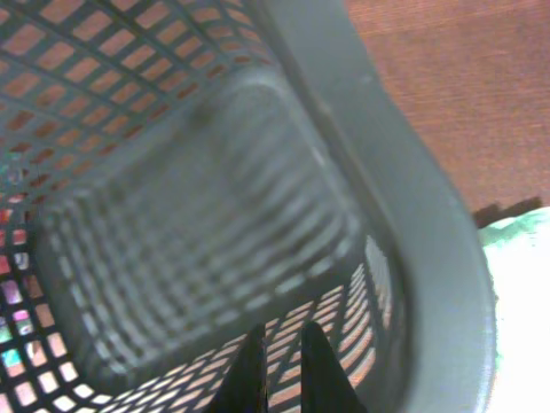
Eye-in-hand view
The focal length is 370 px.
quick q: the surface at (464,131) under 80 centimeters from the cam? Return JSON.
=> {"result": true}
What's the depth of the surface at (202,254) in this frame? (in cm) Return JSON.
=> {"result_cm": 39.1}
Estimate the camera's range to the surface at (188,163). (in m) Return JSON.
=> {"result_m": 0.397}
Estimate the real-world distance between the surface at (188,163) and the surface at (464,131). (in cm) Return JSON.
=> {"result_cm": 27.3}
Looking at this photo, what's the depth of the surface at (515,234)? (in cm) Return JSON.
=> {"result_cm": 29.7}
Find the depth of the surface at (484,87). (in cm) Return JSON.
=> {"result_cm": 32.7}
